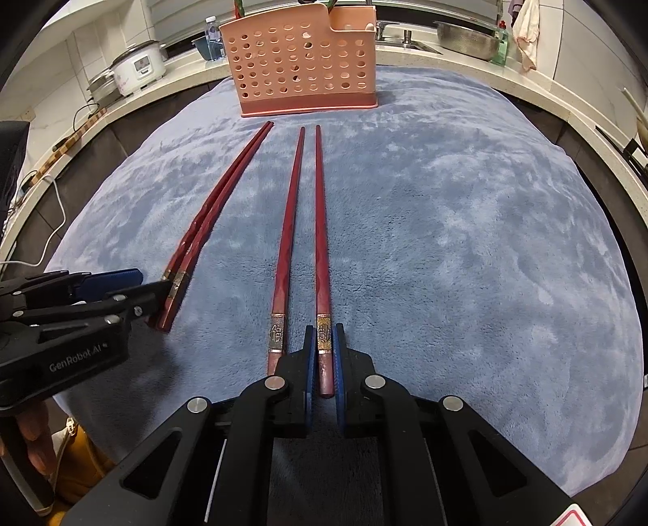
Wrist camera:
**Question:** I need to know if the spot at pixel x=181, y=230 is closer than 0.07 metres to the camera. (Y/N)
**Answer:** N

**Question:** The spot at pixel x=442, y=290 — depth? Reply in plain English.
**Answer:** About 0.124 metres.

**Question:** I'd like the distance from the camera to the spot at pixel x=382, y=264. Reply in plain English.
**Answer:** It's 0.137 metres away.

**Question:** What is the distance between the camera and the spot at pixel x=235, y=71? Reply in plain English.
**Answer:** I'd estimate 0.227 metres.

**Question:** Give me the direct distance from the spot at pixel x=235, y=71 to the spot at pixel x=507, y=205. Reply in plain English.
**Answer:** About 0.336 metres apart.

